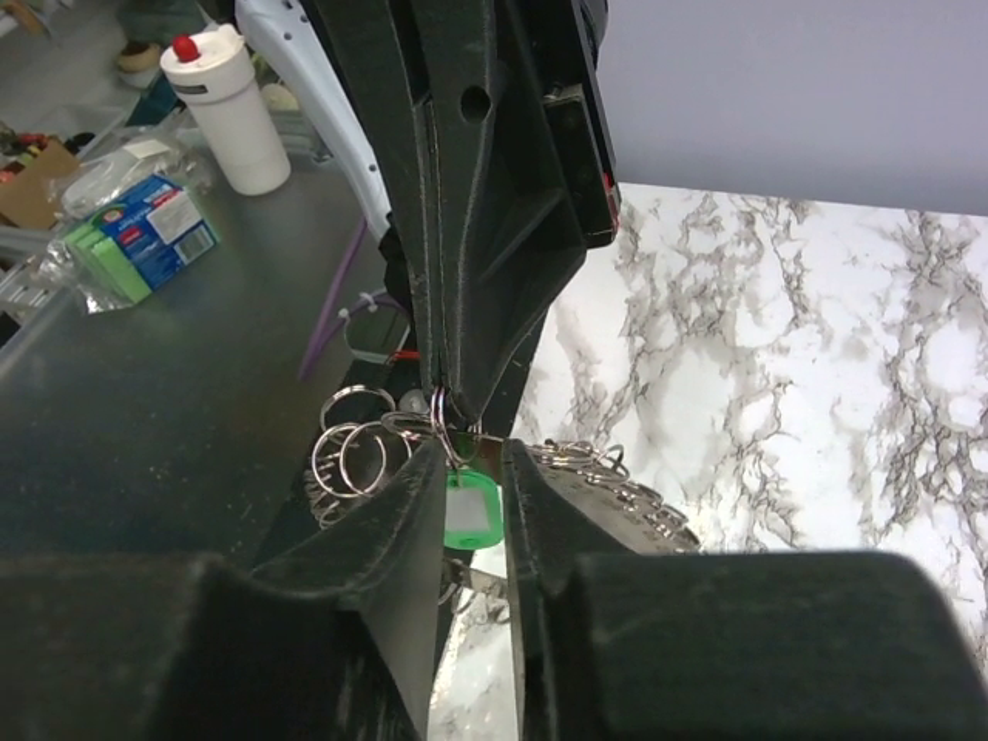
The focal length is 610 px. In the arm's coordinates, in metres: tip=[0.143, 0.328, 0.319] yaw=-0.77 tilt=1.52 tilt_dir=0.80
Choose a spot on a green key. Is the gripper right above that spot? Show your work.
Green key: pixel (474, 525)
Going straight down, the gripper lands at: (478, 481)
Gap right in the picture ≈ -0.003 m
Gap up in the picture ≈ -0.006 m
Picture right, in the arm's axes = (cos(yaw), sin(yaw)) = (cos(-0.77), sin(-0.77)) = (0.718, -0.696)
Picture up, in the arm's axes = (-sin(yaw), cos(yaw)) = (0.696, 0.718)
Move = gap right × picture right + gap up × picture up = -0.003 × (0.718, -0.696) + (-0.006) × (0.696, 0.718) = (-0.006, -0.002) m
Target = tip + move = (0.143, 0.328) + (-0.006, -0.002) = (0.137, 0.326) m
Length of the move = √((-0.006)² + (-0.002)²) = 0.006 m
Lined up (within 0.02 m)? 0.006 < 0.02, so yes
